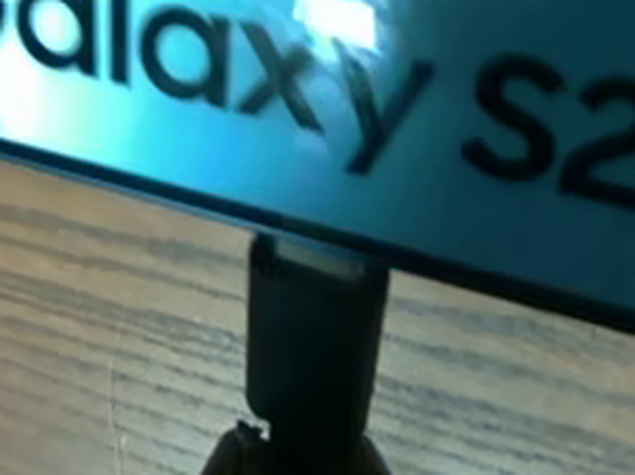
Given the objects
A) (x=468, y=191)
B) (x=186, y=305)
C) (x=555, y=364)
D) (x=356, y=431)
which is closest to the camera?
(x=468, y=191)

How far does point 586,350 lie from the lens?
0.226m

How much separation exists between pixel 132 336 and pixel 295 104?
20.0 centimetres

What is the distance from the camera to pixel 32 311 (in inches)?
10.39

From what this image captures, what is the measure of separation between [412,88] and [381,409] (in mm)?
189

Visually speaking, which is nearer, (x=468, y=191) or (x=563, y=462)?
(x=468, y=191)

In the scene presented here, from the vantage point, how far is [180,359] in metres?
0.255

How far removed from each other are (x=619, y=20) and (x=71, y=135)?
0.045m

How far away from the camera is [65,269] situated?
25.8 cm

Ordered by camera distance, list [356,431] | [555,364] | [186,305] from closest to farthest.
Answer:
[356,431] < [555,364] < [186,305]

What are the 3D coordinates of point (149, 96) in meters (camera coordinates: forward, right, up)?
(0.071, -0.013, 0.011)

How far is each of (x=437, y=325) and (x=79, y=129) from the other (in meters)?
0.169

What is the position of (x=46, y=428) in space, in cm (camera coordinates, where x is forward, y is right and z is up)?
(27.2, -7.9, -5.5)

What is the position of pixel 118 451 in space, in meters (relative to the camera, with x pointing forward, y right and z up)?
(0.267, -0.057, -0.061)

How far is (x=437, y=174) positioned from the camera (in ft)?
0.219

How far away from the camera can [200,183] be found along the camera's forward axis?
0.243 feet

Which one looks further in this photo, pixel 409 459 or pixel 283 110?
pixel 409 459

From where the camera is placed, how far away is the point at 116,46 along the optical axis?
0.228 feet

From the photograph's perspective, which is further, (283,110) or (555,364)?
(555,364)

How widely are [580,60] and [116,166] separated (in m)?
0.039

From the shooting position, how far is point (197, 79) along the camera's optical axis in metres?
0.069

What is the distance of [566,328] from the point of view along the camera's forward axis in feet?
0.741

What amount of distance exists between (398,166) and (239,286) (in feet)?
0.593
